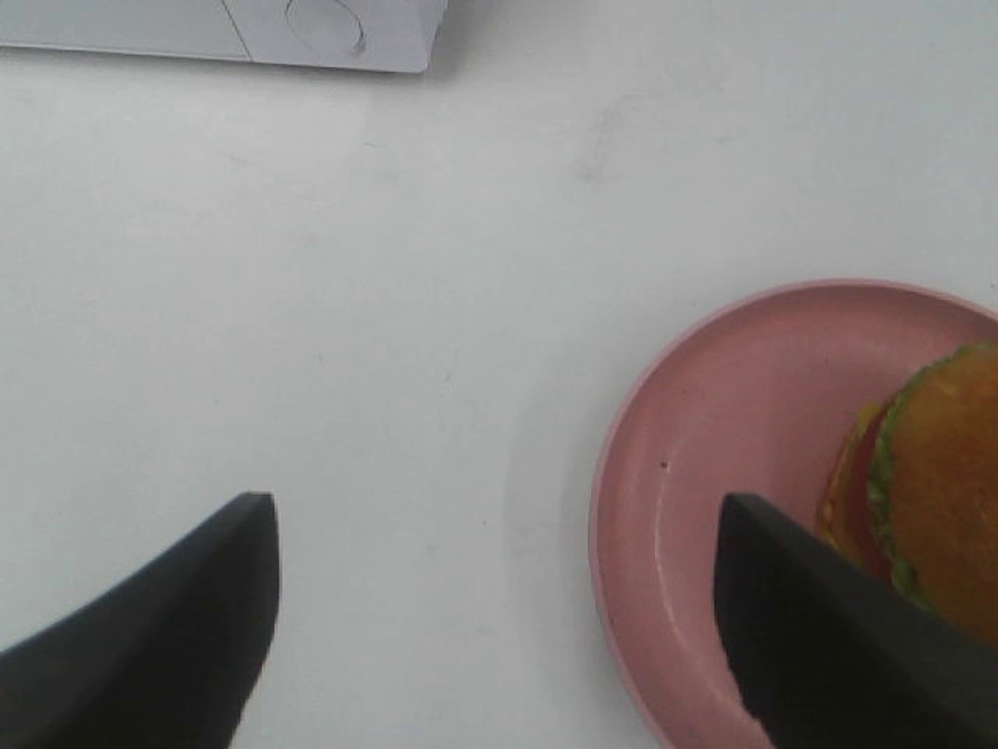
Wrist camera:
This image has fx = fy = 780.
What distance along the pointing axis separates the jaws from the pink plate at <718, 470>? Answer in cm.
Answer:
Looking down the gripper's axis, the fingertips are behind the pink plate at <718, 470> by 18 centimeters.
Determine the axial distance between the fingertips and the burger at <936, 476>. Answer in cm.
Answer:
In the gripper's forward direction, the gap from the tips to the burger at <936, 476> measures 10 centimeters.
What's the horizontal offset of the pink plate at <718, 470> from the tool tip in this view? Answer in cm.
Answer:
The left/right gap between the gripper fingers and the pink plate at <718, 470> measures 9 centimeters to the right.
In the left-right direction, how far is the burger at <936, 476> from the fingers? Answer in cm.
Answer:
The off-center distance of the burger at <936, 476> from the gripper centerline is 13 centimeters to the right.
